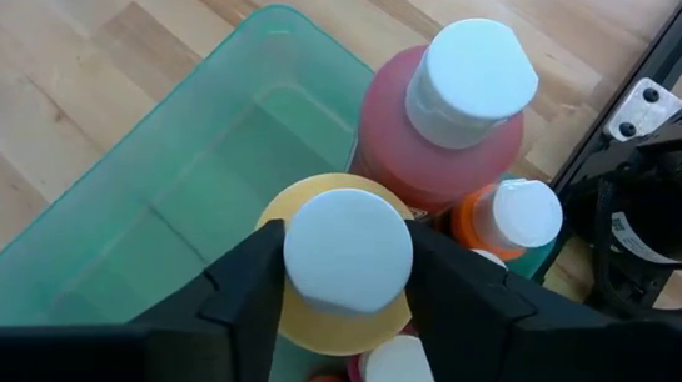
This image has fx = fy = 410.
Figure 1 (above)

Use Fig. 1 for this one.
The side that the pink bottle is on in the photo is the right.
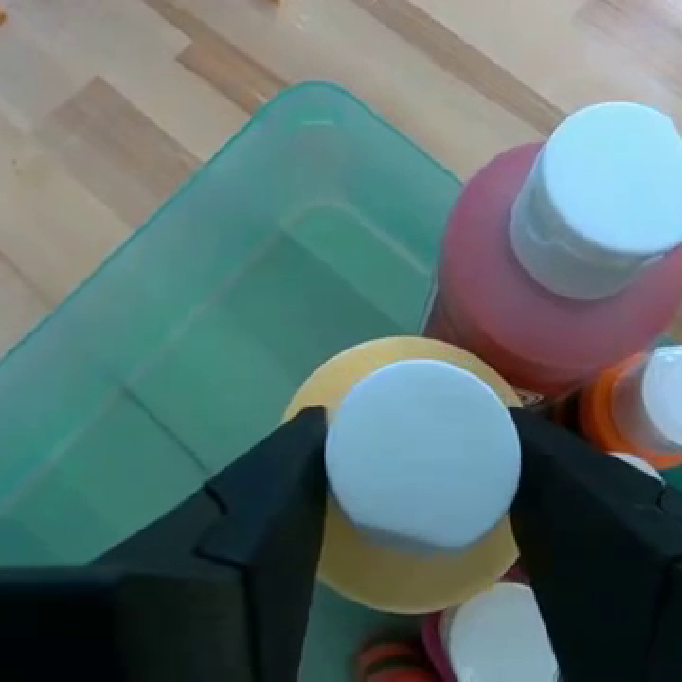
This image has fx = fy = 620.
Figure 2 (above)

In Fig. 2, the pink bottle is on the right.
